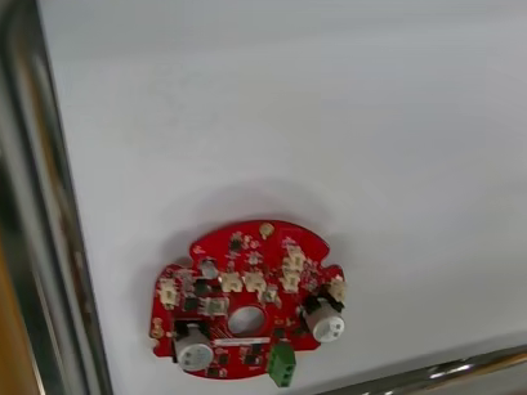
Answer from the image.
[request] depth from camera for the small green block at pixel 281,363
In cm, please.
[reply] 24.3
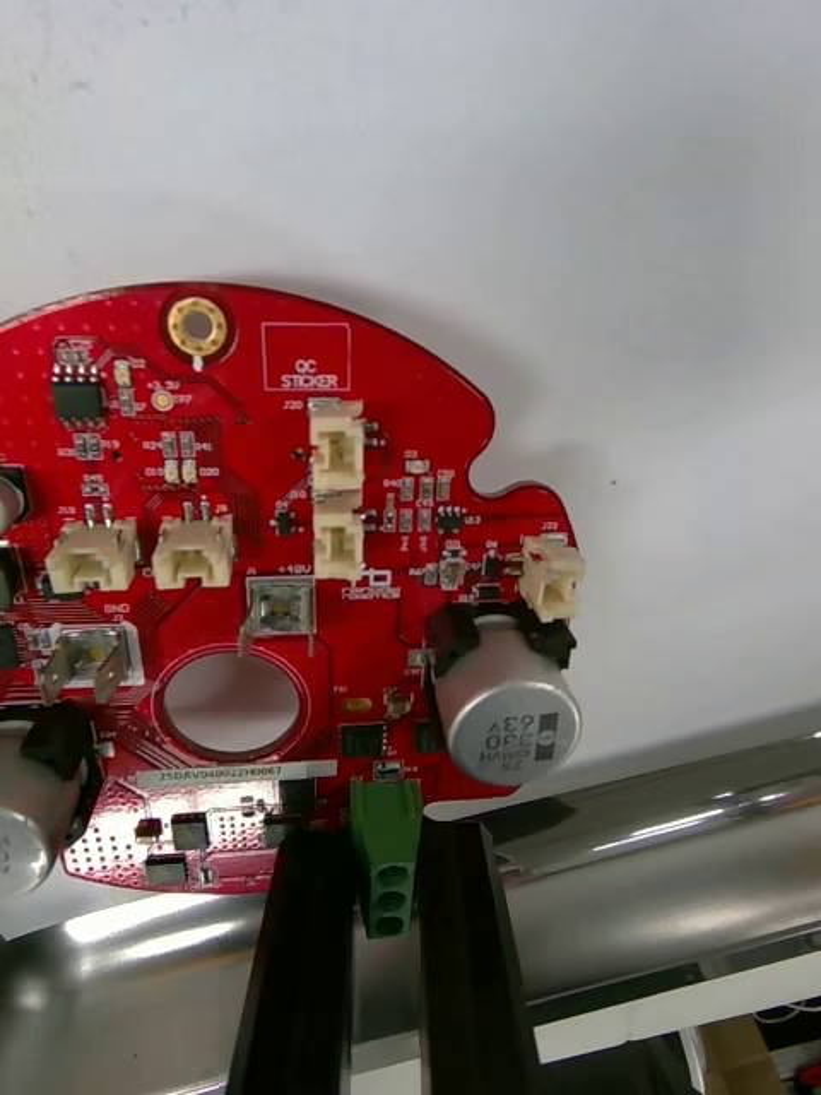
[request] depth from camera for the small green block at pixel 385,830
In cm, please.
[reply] 9.5
